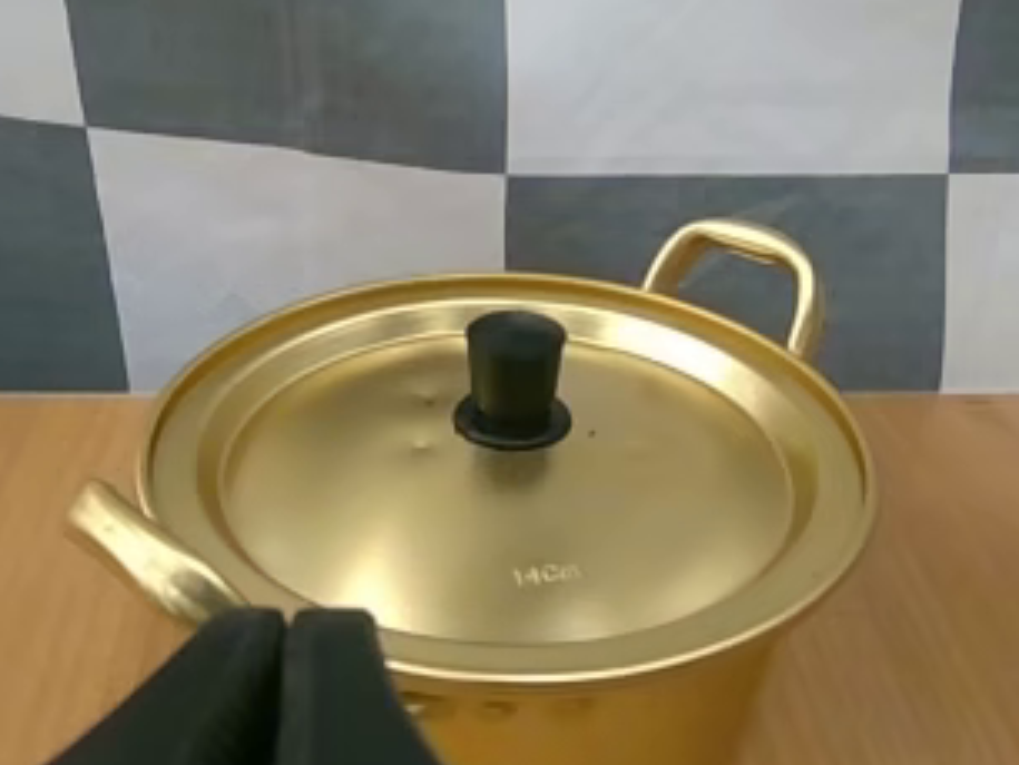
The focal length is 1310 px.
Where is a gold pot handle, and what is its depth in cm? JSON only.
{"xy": [703, 235], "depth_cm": 37.1}
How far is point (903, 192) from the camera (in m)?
0.455
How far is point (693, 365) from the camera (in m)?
0.347
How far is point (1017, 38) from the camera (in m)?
0.442
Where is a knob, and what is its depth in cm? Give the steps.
Location: (512, 409)
Edge pixels: (512, 312), (512, 449)
Size in the image = 449 − 312 = 137 px
Real size ≈ 3.1 cm
Distance from the camera = focal length × real size / size in the image = 1310 × 3.1 / 137 = 29.6 cm
